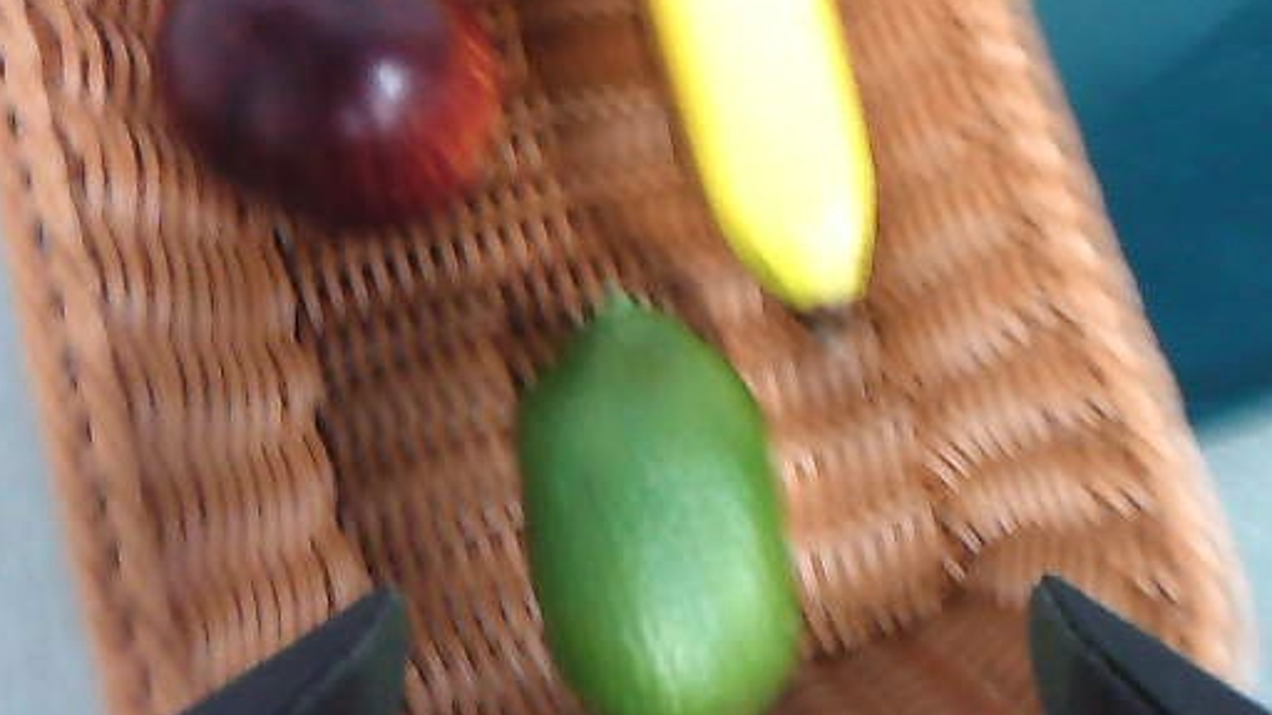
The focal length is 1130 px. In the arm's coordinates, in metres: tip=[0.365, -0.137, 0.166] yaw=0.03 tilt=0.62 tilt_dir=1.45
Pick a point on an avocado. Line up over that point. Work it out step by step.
Avocado: at (657, 535)
Going straight down, the gripper lands at: (683, 622)
Error right in the image ≈ -0.005 m
Error up in the image ≈ 0.015 m
Image right, in the arm's axes = (cos(yaw), sin(yaw)) = (cos(0.03), sin(0.03)) = (1.000, 0.030)
Image up, in the arm's axes = (-sin(yaw), cos(yaw)) = (-0.030, 1.000)
Move = error right * image right + error up * image up = -0.005 * (1.000, 0.030) + 0.015 * (-0.030, 1.000) = (-0.005, 0.015) m
New position = tip + move = (0.365, -0.137) + (-0.005, 0.015) = (0.360, -0.122) m
Distance to move = sqrt((-0.005)^2 + 0.015^2) = 0.016 m
Already lined up (within 0.02 m)? 0.016 < 0.02, so yes
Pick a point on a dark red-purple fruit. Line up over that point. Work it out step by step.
Dark red-purple fruit: at (339, 60)
Going straight down, the gripper lands at: (683, 622)
Error right in the image ≈ -0.063 m
Error up in the image ≈ 0.099 m
Image right, in the arm's axes = (cos(yaw), sin(yaw)) = (cos(0.03), sin(0.03)) = (1.000, 0.030)
Image up, in the arm's axes = (-sin(yaw), cos(yaw)) = (-0.030, 1.000)
Move = error right * image right + error up * image up = -0.063 * (1.000, 0.030) + 0.099 * (-0.030, 1.000) = (-0.066, 0.097) m
New position = tip + move = (0.365, -0.137) + (-0.066, 0.097) = (0.299, -0.040) m
Distance to move = sqrt((-0.066)^2 + 0.097^2) = 0.117 m
Already lined up (within 0.02 m)? 0.117 >= 0.02, so no
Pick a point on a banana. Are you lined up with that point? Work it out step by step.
Banana: at (734, 8)
Going straight down, the gripper lands at: (683, 622)
Error right in the image ≈ 0.011 m
Error up in the image ≈ 0.125 m
Image right, in the arm's axes = (cos(yaw), sin(yaw)) = (cos(0.03), sin(0.03)) = (1.000, 0.030)
Image up, in the arm's axes = (-sin(yaw), cos(yaw)) = (-0.030, 1.000)
Move = error right * image right + error up * image up = 0.011 * (1.000, 0.030) + 0.125 * (-0.030, 1.000) = (0.007, 0.125) m
New position = tip + move = (0.365, -0.137) + (0.007, 0.125) = (0.372, -0.012) m
Distance to move = sqrt(0.007^2 + 0.125^2) = 0.125 m
Lined up (within 0.02 m)? 0.125 >= 0.02, so no
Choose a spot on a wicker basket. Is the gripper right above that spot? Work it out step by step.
Wicker basket: at (980, 368)
Going straight down, the gripper lands at: (683, 622)
Error right in the image ≈ 0.067 m
Error up in the image ≈ 0.053 m
Image right, in the arm's axes = (cos(yaw), sin(yaw)) = (cos(0.03), sin(0.03)) = (1.000, 0.030)
Image up, in the arm's axes = (-sin(yaw), cos(yaw)) = (-0.030, 1.000)
Move = error right * image right + error up * image up = 0.067 * (1.000, 0.030) + 0.053 * (-0.030, 1.000) = (0.065, 0.055) m
New position = tip + move = (0.365, -0.137) + (0.065, 0.055) = (0.430, -0.082) m
Distance to move = sqrt(0.065^2 + 0.055^2) = 0.085 m
Lined up (within 0.02 m)? 0.085 >= 0.02, so no
